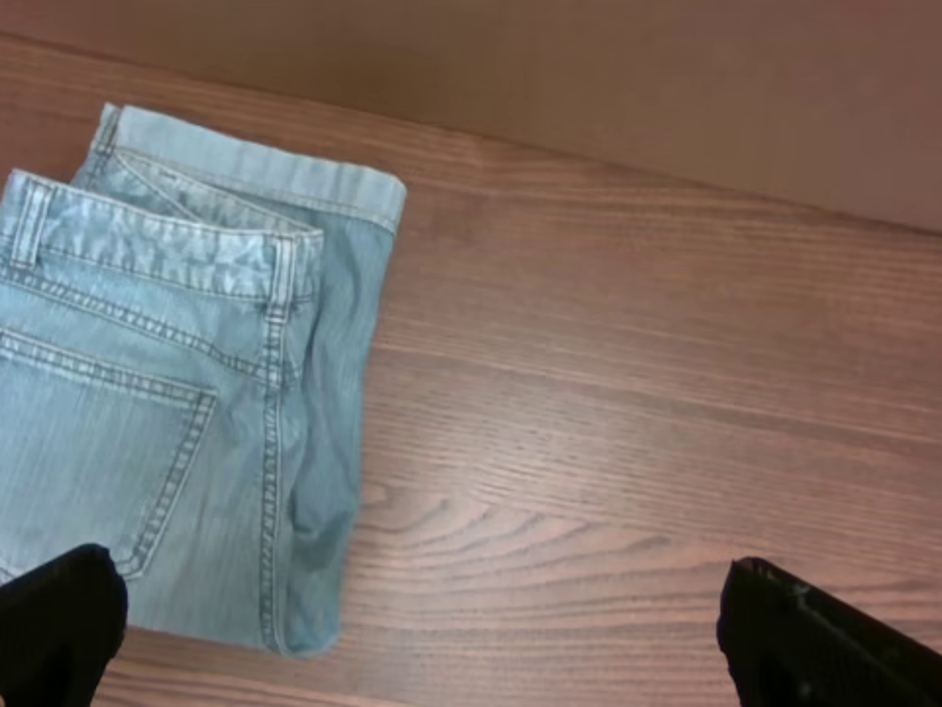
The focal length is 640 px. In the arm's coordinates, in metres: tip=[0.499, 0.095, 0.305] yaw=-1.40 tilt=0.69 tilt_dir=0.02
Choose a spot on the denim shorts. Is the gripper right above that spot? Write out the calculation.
Denim shorts: pixel (130, 413)
Going straight down, the gripper lands at: (355, 520)
Gap right in the picture ~ -0.129 m
Gap up in the picture ~ 0.058 m
Picture right, in the arm's axes = (cos(yaw), sin(yaw)) = (cos(-1.40), sin(-1.40)) = (0.170, -0.985)
Picture up, in the arm's axes = (-sin(yaw), cos(yaw)) = (0.985, 0.170)
Move = gap right * picture right + gap up * picture up = -0.129 * (0.170, -0.985) + 0.058 * (0.985, 0.170) = (0.035, 0.137) m
Target = tip + move = (0.499, 0.095) + (0.035, 0.137) = (0.534, 0.232) m
Distance to move = sqrt(0.035**2 + 0.137**2) = 0.141 m
Lined up (within 0.02 m)? 0.141 >= 0.02, so no
